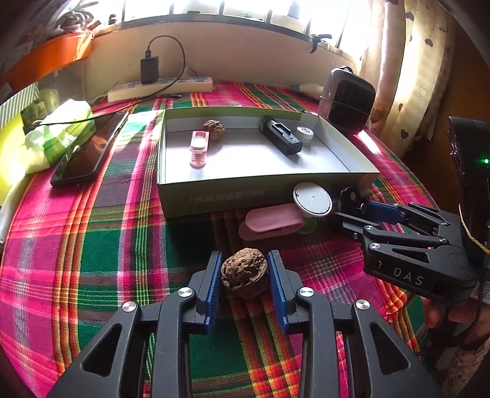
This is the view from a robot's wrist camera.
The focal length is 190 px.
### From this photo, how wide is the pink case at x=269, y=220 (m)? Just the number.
0.022

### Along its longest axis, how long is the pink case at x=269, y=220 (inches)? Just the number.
1.9

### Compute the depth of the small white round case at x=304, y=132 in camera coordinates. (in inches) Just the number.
9.7

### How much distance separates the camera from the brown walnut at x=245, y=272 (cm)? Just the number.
9.8

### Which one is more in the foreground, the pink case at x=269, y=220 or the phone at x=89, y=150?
pink case

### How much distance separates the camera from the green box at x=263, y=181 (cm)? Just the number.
13.7

